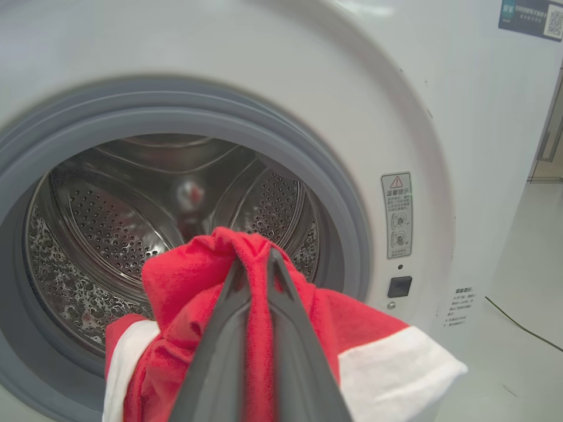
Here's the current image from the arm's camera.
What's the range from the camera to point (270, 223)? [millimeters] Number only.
543
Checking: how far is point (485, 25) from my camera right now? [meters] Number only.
0.179
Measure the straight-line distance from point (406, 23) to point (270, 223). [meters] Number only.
0.406
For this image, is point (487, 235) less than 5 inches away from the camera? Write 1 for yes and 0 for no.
0
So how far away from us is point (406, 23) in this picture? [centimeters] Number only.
16.9
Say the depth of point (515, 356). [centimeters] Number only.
77.8
